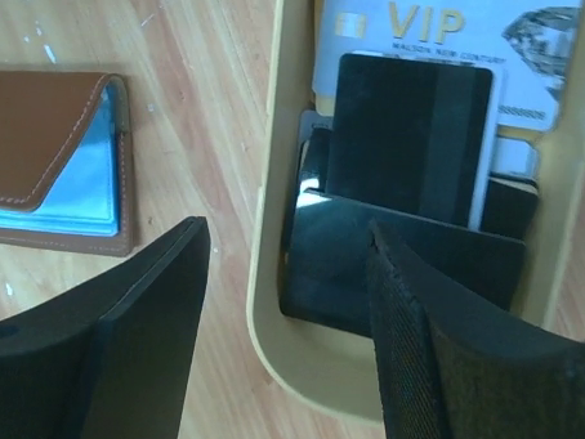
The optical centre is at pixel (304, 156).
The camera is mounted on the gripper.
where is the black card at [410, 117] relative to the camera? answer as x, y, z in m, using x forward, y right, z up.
(0.197, 0.038, 0.014)

